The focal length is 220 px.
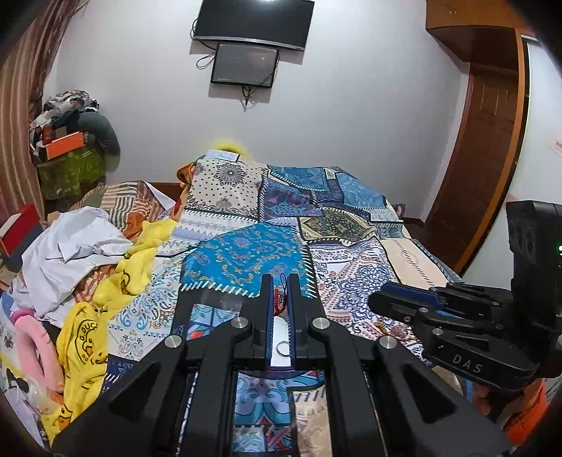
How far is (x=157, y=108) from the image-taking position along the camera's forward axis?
1155 millimetres

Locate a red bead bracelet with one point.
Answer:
[278, 301]

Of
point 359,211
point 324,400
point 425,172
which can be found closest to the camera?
point 324,400

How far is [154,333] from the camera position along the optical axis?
0.24 metres

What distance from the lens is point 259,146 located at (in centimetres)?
146.8

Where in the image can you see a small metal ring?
(281, 348)

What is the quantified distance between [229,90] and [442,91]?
6.402 feet

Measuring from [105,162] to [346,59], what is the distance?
2004 mm

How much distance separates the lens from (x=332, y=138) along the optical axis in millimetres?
1516

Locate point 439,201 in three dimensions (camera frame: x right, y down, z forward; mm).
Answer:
(1673, -270, 1842)

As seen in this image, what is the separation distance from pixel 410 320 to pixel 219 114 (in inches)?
59.91

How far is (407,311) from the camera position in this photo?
123 mm

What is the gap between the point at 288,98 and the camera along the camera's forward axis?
4.282 ft

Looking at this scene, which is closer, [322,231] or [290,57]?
[322,231]

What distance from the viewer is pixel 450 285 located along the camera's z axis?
5.67 inches

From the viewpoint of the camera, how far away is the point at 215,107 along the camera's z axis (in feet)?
4.12

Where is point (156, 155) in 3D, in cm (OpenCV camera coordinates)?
(-92.4, -52.5, 133.3)

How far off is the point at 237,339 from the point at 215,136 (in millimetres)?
1525

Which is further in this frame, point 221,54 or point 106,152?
point 106,152
